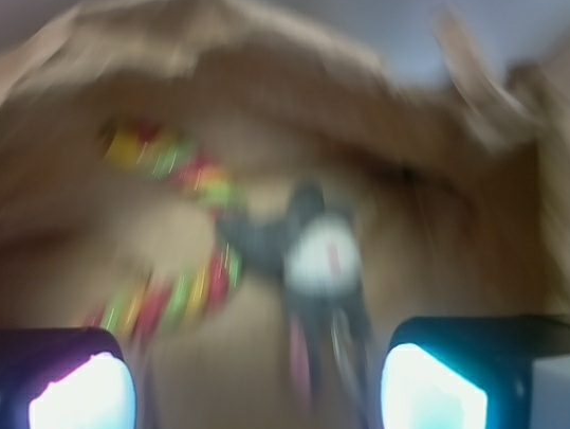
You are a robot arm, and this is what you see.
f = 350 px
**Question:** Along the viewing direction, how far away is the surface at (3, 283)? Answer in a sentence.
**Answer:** The surface at (3, 283) is at a depth of 143 millimeters.

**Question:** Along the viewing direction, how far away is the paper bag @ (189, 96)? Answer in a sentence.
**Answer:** The paper bag @ (189, 96) is at a depth of 125 millimeters.

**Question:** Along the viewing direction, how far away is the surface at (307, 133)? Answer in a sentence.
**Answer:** The surface at (307, 133) is at a depth of 163 millimeters.

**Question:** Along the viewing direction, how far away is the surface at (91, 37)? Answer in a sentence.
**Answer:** The surface at (91, 37) is at a depth of 90 millimeters.

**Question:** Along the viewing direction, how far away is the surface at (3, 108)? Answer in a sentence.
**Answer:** The surface at (3, 108) is at a depth of 80 millimeters.

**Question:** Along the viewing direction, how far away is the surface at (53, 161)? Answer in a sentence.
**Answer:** The surface at (53, 161) is at a depth of 121 millimeters.

